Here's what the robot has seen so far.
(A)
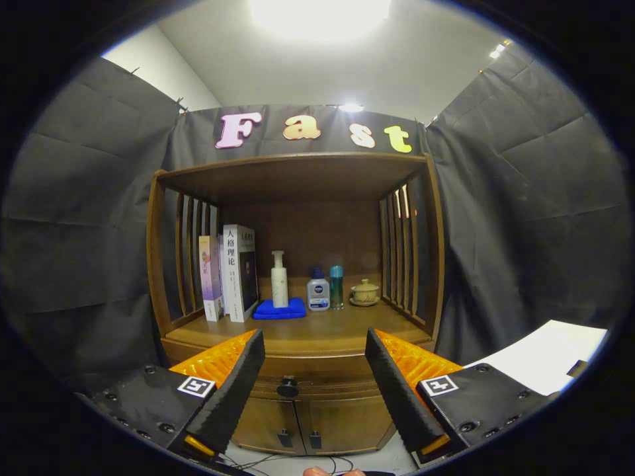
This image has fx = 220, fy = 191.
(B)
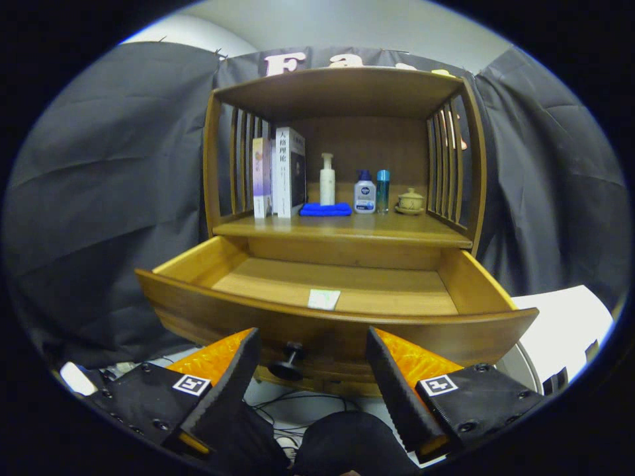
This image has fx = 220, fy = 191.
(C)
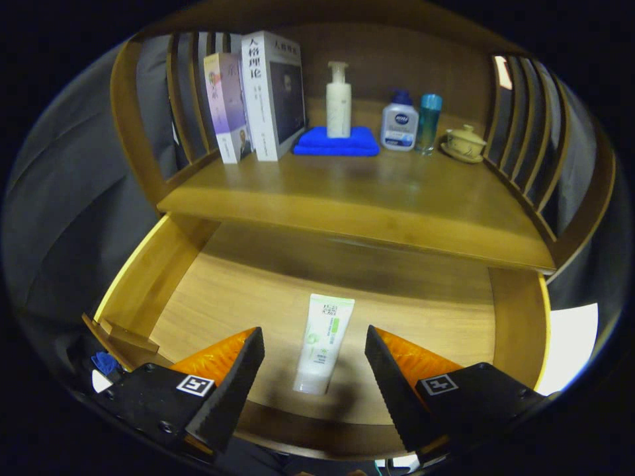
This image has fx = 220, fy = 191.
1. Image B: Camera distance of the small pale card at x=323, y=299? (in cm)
37.1 centimeters
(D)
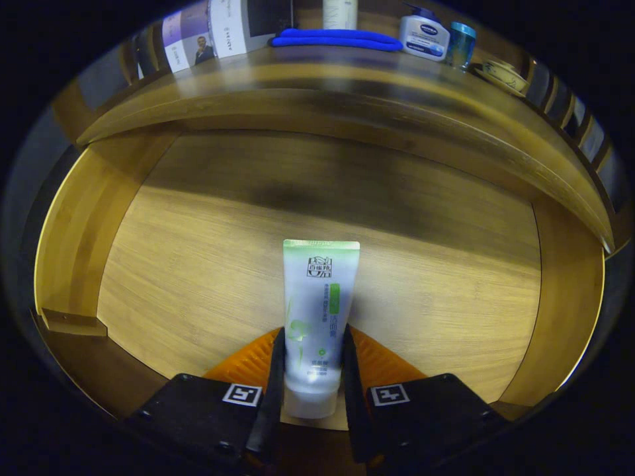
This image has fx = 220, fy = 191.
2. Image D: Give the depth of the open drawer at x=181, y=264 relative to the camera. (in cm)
16.6 centimeters
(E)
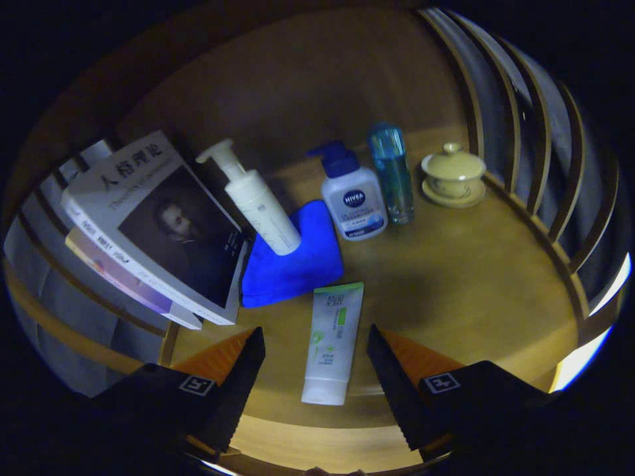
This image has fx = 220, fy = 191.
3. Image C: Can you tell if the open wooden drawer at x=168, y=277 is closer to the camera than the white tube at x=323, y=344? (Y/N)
N
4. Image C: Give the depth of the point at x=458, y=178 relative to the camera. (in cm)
27.7 centimeters
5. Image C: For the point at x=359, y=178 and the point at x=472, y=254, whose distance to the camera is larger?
the point at x=359, y=178
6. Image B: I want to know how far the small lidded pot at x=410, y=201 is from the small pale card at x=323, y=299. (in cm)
41.1 centimeters
